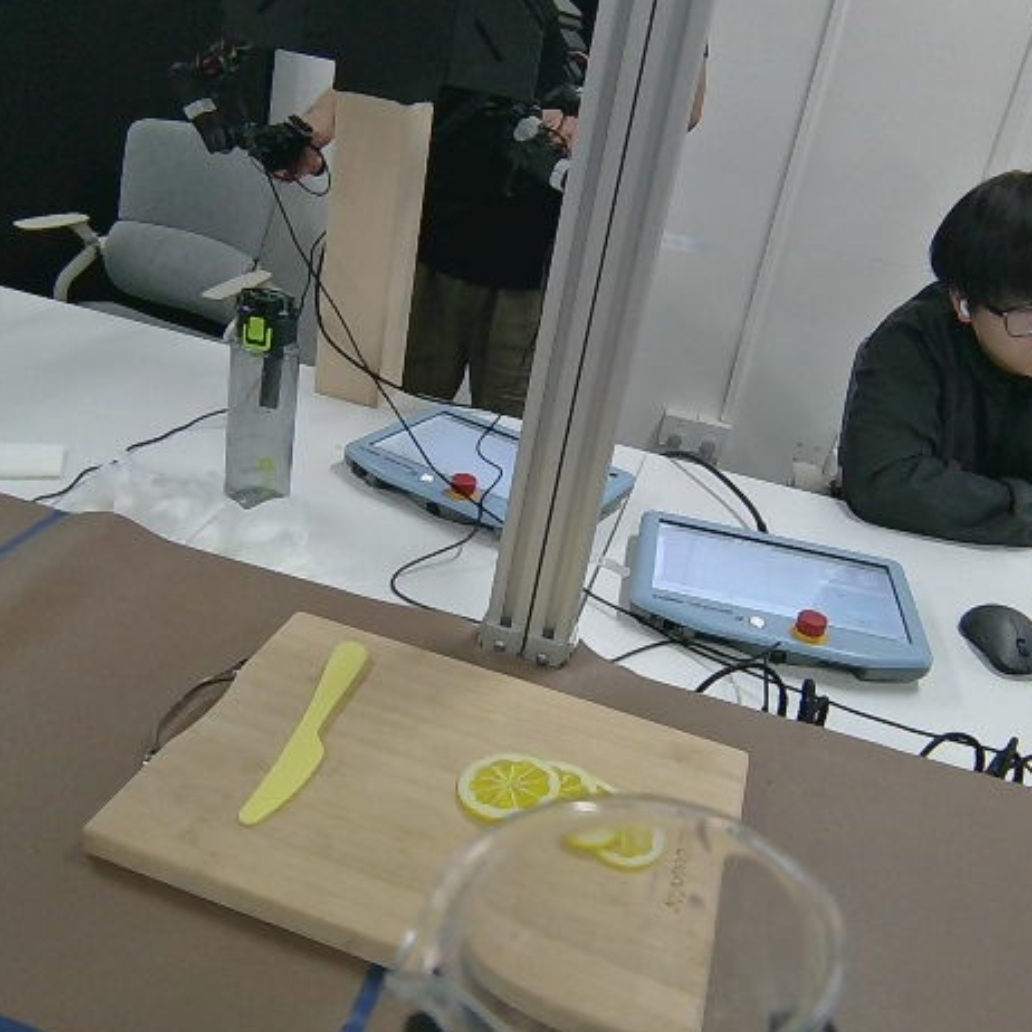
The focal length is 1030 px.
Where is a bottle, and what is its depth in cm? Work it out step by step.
Location: (264, 331)
Edges: (259, 501), (265, 289)
Apparent span = sqrt((265 - 259)^2 + (501 - 289)^2) = 212 px
True span ≈ 22.3 cm
Depth = focal length * true span / apparent span = 1030 * 22.3 / 212 = 108.3 cm
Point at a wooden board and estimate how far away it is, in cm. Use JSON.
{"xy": [342, 865], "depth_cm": 54.1}
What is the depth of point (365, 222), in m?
1.324
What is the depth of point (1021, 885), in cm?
63.6
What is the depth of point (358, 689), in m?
0.671
